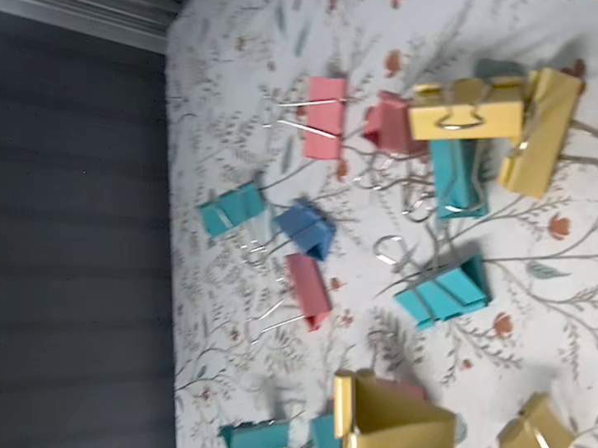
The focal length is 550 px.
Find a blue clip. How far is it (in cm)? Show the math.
Position in the image: (450, 295)
Edge pixels: (411, 314), (484, 278)
Span in pixels = sqrt((484 - 411)**2 + (314 - 278)**2) = 81 px
Physical span ~ 4.6 cm
Distance = focal length * physical span / span in pixels = 550 * 4.6 / 81 = 31.2 cm
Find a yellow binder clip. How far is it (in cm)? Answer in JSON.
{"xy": [553, 90], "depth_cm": 24.2}
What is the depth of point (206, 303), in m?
0.581
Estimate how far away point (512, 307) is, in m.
0.279
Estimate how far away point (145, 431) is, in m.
0.642
